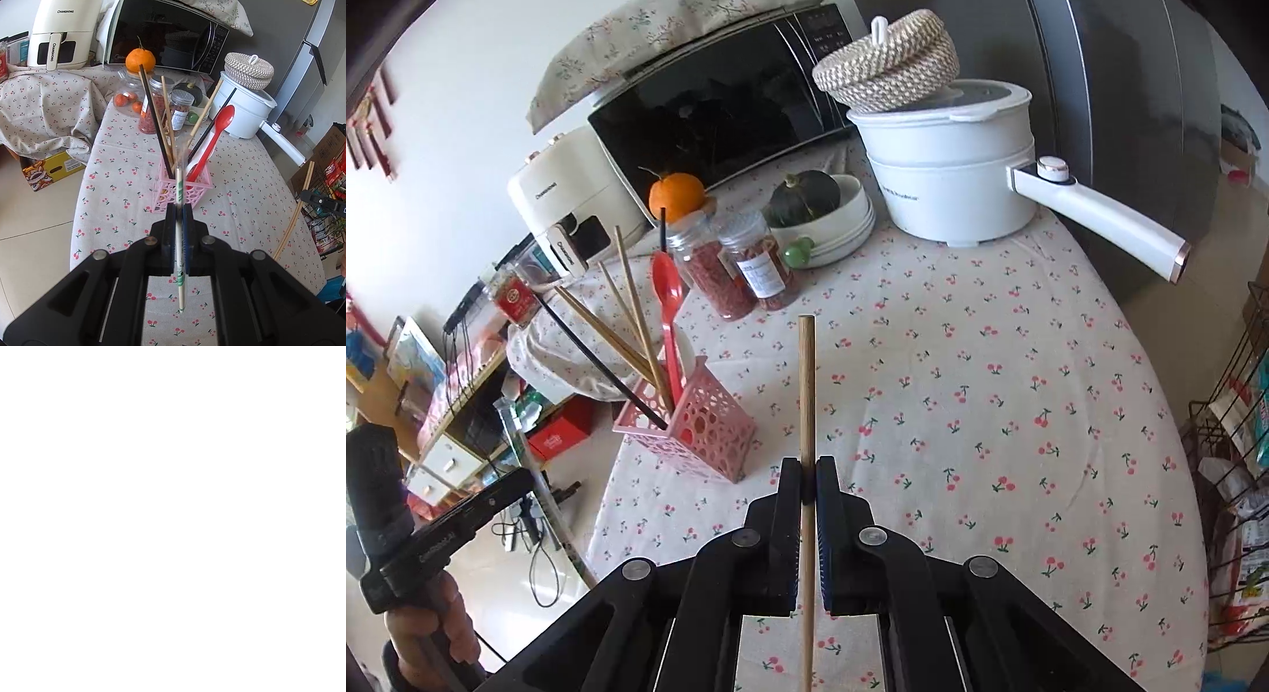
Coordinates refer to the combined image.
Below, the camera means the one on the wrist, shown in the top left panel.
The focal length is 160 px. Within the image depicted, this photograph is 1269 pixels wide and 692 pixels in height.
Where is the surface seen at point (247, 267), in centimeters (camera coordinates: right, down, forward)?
(3.5, 4.6, 6.3)

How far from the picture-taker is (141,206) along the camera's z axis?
0.289 metres

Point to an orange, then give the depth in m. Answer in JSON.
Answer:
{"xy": [141, 60], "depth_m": 0.338}

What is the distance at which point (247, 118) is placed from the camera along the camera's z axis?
0.476 m

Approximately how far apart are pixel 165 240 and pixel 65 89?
521 mm

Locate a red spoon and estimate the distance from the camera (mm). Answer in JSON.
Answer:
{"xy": [212, 141], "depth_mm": 242}

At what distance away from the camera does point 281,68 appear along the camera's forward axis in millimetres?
482

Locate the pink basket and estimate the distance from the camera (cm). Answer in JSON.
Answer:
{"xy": [197, 193], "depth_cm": 24.7}

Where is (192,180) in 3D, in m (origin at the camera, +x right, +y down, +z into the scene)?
(0.031, 0.011, 0.260)

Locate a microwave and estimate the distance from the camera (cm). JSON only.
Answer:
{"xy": [165, 37], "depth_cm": 40.7}

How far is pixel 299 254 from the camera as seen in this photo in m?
0.289

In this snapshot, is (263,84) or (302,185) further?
(302,185)

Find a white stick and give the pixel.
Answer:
[180,234]

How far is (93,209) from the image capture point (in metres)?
0.256

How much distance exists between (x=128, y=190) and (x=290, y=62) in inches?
30.50

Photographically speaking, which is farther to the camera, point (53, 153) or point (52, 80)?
point (53, 153)

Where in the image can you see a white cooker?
(55, 34)

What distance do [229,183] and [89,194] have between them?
321 millimetres

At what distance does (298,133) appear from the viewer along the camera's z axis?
1944 millimetres

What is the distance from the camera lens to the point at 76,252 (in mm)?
198

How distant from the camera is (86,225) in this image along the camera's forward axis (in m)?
0.233

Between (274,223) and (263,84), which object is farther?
(263,84)

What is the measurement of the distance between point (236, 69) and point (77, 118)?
542 millimetres
